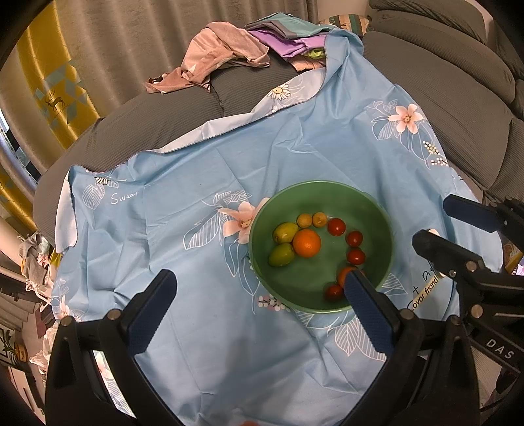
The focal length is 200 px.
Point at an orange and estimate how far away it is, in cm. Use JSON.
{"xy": [306, 242], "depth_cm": 30.3}
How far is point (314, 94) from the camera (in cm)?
50.8
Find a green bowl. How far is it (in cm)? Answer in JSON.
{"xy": [299, 283], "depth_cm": 29.9}
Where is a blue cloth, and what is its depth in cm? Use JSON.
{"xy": [230, 355], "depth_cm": 25.0}
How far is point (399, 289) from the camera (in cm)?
24.6
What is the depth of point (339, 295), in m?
0.262
